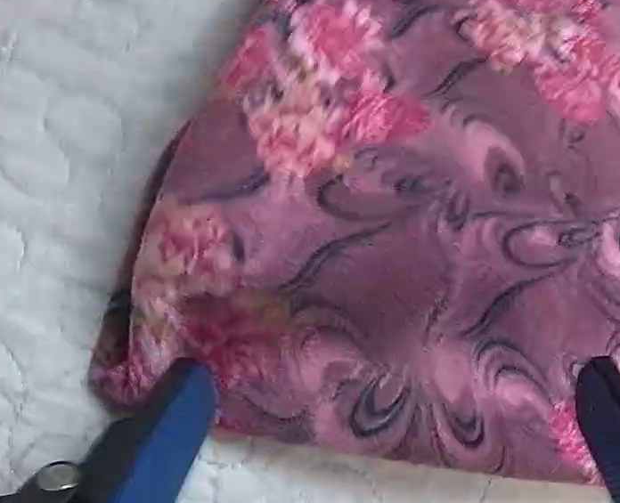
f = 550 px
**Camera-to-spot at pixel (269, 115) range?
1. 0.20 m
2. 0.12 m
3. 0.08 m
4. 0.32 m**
2

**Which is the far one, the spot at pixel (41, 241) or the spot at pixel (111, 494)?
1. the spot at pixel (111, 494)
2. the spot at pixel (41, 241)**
2

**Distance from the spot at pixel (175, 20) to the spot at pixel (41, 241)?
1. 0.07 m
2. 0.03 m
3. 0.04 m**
1

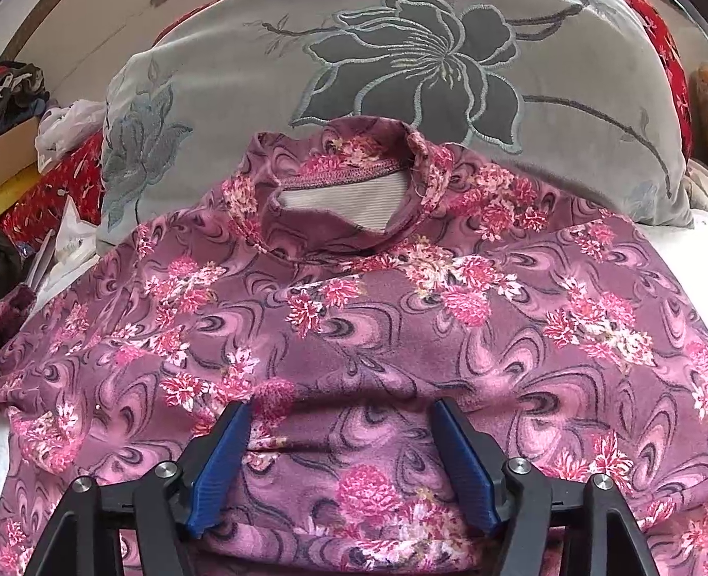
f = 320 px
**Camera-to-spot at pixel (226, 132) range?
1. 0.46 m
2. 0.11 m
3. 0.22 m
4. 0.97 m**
3

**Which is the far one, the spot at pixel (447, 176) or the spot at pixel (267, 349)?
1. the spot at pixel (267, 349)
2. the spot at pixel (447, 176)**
2

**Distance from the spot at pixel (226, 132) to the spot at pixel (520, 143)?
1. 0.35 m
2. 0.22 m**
2

